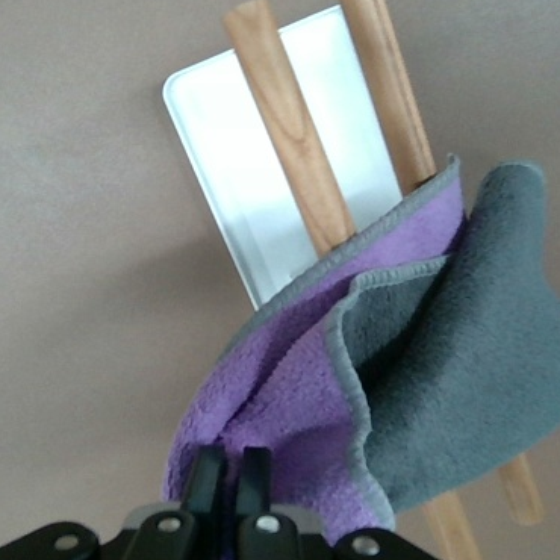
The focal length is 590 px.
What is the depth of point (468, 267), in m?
0.205
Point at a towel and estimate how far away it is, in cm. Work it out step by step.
Pixel: (421, 356)
Opposite edges: (306, 272), (467, 481)
Size in pixels = sqrt((467 - 306)**2 + (481 - 272)**2) = 264 px
True size ~ 8.9 cm
Depth = focal length * true size / size in pixels = 590 * 8.9 / 264 = 19.9 cm
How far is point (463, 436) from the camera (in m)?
0.194
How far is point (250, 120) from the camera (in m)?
0.293
